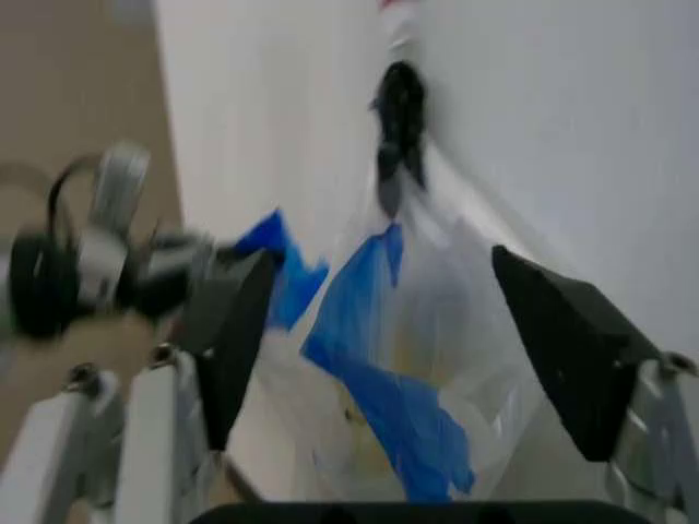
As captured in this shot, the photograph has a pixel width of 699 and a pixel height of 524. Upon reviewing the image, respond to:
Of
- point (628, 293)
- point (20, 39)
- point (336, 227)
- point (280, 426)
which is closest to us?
point (628, 293)

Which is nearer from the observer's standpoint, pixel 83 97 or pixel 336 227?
pixel 336 227

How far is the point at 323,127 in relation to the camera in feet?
1.54

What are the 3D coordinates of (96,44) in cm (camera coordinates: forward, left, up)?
(180.1, 128.3, 84.7)

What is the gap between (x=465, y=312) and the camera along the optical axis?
1.036ft

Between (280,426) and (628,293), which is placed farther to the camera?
(280,426)

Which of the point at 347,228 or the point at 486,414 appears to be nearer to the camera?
the point at 486,414

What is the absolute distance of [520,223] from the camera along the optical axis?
29.3 centimetres

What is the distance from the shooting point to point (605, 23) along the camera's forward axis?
241mm

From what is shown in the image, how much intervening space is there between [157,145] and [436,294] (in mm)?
2117

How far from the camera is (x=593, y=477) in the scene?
26.3cm

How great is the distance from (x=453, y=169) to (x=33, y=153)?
2170 millimetres

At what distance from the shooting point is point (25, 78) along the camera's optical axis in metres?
1.67

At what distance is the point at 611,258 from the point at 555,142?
0.249 feet

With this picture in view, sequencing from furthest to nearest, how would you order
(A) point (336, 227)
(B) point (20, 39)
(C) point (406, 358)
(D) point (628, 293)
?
(B) point (20, 39)
(A) point (336, 227)
(C) point (406, 358)
(D) point (628, 293)

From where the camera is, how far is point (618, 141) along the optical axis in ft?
0.80

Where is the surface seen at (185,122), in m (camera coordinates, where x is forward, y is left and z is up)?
(0.843, 0.386, 0.253)

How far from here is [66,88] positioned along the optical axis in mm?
1754

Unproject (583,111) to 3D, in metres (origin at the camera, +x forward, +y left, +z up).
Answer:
(0.256, -0.173, 0.083)

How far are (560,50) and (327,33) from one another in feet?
0.90

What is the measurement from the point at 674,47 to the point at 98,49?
90.32 inches

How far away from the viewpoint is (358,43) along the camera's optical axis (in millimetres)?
406

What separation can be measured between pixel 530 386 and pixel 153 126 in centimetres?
221.6
